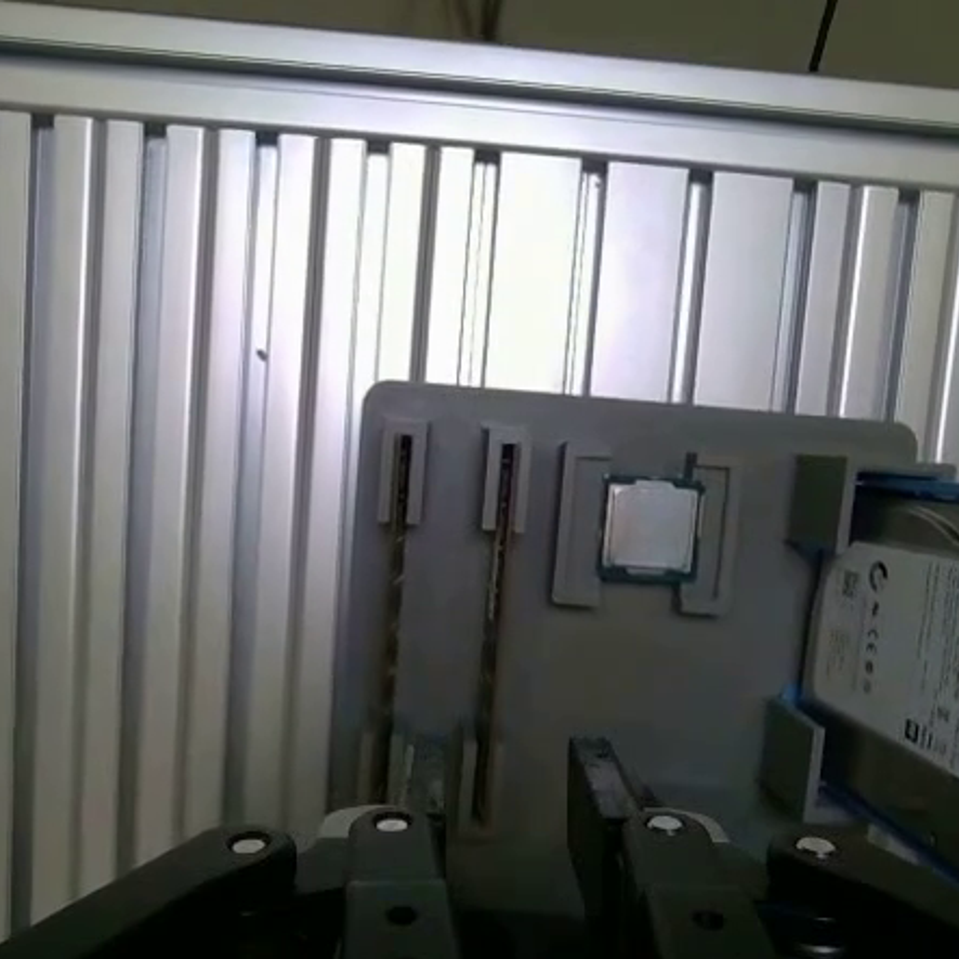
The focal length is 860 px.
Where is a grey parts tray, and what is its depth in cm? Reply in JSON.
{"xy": [496, 648], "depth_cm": 31.4}
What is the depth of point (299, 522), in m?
0.318
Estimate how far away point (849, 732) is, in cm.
28.5
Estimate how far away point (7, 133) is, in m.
0.302
